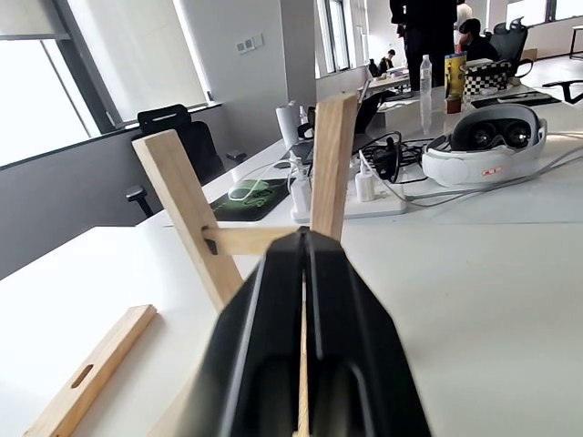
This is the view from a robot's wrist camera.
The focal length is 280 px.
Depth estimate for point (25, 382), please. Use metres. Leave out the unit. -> 0.34
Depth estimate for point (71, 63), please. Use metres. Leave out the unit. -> 1.67
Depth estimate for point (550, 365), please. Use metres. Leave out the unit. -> 0.22
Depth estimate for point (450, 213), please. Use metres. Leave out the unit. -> 0.46
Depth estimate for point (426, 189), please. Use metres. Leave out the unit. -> 0.56
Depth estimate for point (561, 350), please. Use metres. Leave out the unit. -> 0.23
